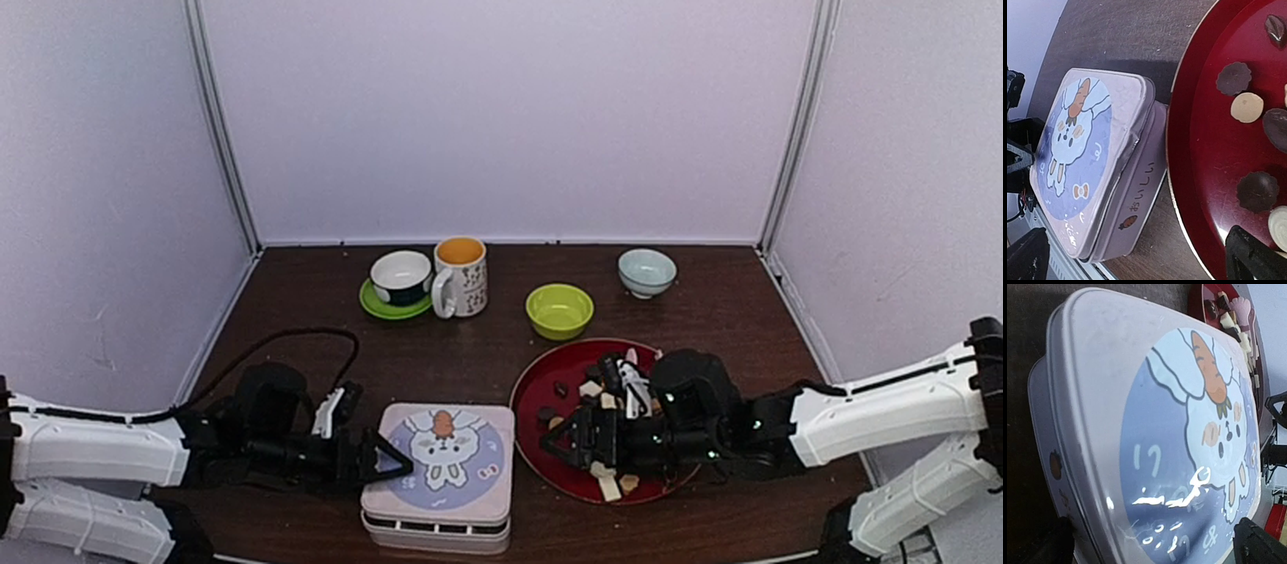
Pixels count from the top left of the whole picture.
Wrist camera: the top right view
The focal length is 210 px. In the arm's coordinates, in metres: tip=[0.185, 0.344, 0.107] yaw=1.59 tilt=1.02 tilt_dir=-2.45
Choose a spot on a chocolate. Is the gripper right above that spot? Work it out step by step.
Chocolate: pixel (1285, 130)
Going straight down, the gripper lands at: (1216, 219)
Error right in the image ≈ 0.066 m
Error up in the image ≈ 0.057 m
Image right, in the arm's axes = (cos(yaw), sin(yaw)) = (cos(1.59), sin(1.59)) = (-0.019, 1.000)
Image up, in the arm's axes = (-sin(yaw), cos(yaw)) = (-1.000, -0.019)
Move = error right × image right + error up × image up = 0.066 × (-0.019, 1.000) + 0.057 × (-1.000, -0.019) = (-0.058, 0.065) m
Target = tip + move = (0.185, 0.344) + (-0.058, 0.065) = (0.127, 0.409) m
Distance to move = √((-0.058)² + 0.065²) = 0.087 m
Lined up (within 0.02 m)? 0.087 ≥ 0.02, so no
